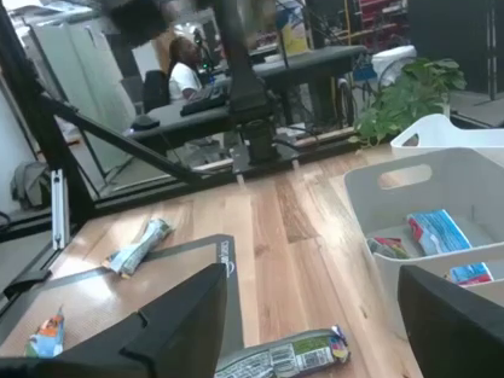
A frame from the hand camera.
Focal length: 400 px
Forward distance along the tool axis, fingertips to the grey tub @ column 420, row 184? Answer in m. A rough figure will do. Close to 0.33 m.
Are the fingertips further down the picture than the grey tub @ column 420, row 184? Yes.
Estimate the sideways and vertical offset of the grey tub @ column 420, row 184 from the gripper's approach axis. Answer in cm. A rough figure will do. Move 15 cm to the right and 7 cm down.
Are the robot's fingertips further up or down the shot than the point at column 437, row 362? In the shot, the robot's fingertips appear further up.
